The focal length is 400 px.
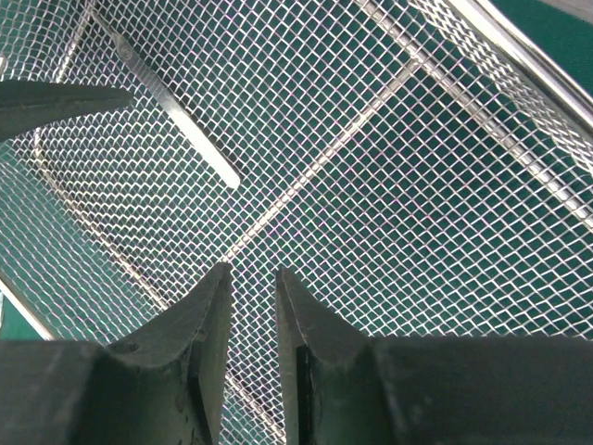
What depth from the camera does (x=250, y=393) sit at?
0.852 ft

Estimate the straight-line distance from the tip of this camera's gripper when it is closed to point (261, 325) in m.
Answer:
0.10

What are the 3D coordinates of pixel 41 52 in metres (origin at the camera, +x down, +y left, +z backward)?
(-0.107, 0.160, -0.237)

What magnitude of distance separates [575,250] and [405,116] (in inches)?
3.56

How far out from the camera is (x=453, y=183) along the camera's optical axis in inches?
7.26

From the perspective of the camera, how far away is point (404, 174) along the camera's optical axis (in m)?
0.19

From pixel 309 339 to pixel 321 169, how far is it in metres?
0.13

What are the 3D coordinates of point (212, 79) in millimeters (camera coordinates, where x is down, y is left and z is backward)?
(-75, 44, -207)

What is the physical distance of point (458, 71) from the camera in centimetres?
17.1

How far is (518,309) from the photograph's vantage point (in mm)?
191

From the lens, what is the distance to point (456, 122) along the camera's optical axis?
0.581ft

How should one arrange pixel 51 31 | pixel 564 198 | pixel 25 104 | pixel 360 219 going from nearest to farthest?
pixel 25 104
pixel 564 198
pixel 360 219
pixel 51 31

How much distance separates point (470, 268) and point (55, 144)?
261 millimetres

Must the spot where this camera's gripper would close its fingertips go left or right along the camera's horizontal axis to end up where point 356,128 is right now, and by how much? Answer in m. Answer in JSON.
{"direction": "right", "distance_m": 0.044}

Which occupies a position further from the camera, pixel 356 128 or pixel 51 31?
pixel 51 31

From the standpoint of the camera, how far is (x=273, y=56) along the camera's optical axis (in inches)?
7.62

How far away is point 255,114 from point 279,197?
4.5 centimetres

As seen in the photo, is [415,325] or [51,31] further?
[51,31]

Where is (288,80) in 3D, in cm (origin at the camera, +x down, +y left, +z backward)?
(-6.9, 0.4, -19.4)

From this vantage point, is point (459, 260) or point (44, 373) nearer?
point (44, 373)

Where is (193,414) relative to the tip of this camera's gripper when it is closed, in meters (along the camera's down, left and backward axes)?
(0.011, 0.000, 0.086)

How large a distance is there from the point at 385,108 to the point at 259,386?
184 mm

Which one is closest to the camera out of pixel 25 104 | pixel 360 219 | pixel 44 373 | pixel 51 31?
pixel 44 373

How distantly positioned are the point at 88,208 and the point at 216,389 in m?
0.21

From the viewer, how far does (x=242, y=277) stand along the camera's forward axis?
0.770ft

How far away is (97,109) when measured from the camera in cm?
16.8

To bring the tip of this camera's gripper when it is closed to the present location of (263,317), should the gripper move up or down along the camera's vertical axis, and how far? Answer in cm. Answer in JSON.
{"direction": "down", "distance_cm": 3.7}
